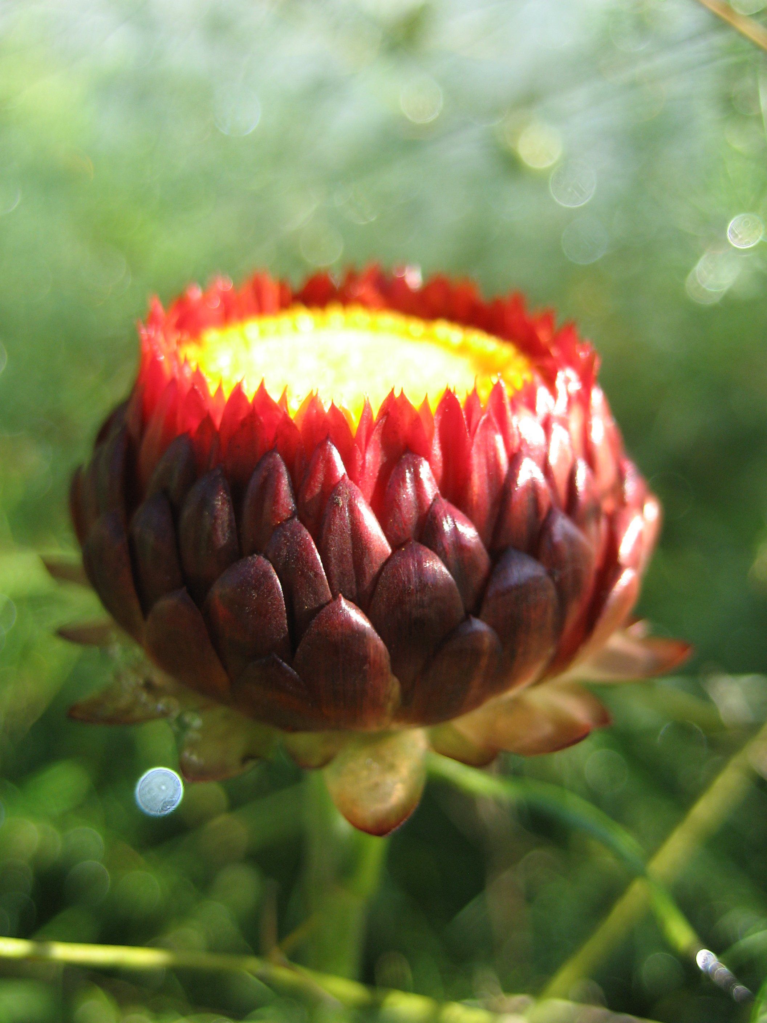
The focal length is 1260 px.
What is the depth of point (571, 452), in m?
0.062
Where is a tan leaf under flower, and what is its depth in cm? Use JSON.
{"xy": [534, 719], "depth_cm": 6.4}
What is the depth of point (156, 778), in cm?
9.5
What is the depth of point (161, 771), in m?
0.096
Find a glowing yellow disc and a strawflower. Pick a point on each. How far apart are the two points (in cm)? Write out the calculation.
Glowing yellow disc: at (354, 357), depth ≈ 6.8 cm
Strawflower: at (367, 534), depth ≈ 5.7 cm
Difference in the image plane ≈ 0.9 cm
Depth difference = 6.8 - 5.7 = 1.1 cm
Distance = sqrt(difference in the image plane^2 + depth difference^2) = sqrt(0.9^2 + 1.1^2) = 1.4 cm
